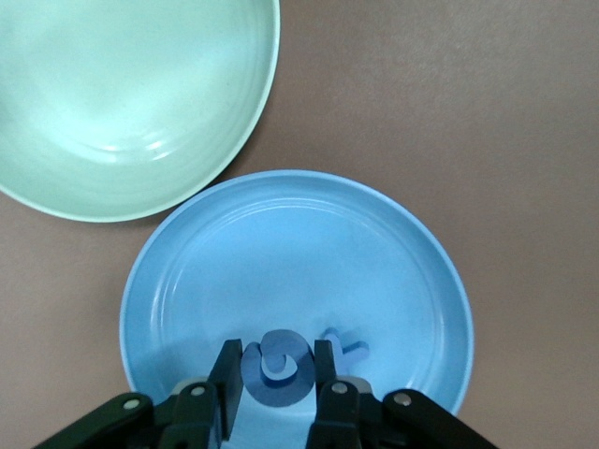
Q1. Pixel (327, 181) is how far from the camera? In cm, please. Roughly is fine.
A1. 19

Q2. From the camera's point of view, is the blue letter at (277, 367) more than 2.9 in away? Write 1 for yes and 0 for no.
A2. 1

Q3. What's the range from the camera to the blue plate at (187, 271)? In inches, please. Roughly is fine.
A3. 9

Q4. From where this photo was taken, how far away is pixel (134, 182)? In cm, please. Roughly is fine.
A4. 22

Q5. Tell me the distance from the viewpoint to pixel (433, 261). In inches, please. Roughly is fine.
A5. 8

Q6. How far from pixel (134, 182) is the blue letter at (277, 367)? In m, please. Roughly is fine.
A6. 0.14

